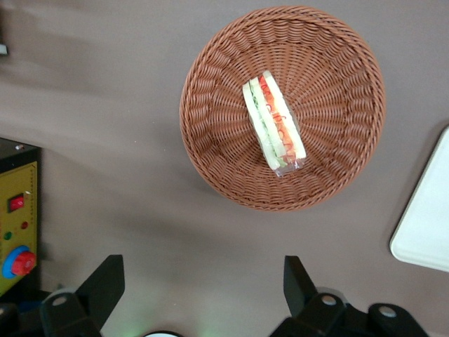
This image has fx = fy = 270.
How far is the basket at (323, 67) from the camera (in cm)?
38.1
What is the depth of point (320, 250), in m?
0.517
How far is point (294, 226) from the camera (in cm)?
50.5
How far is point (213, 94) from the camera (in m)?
0.432
